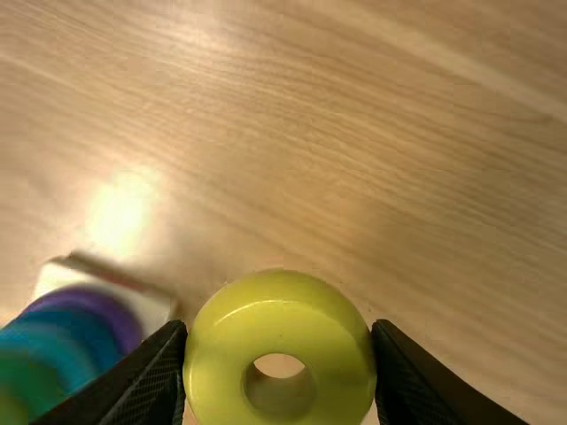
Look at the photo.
Operator: How far back from the lens is the spot at (343, 127)?
(A) 224 mm
(B) 155 mm
Robot: A
Operator: How far back from the lens is the spot at (377, 253)?
(A) 230 mm
(B) 159 mm
Robot: A
Operator: How far back from the lens is the spot at (177, 307)?
(A) 419 mm
(B) 229 mm
Robot: B
Operator: How far back from the lens is the spot at (432, 112)?
(A) 135 mm
(B) 222 mm
Robot: B
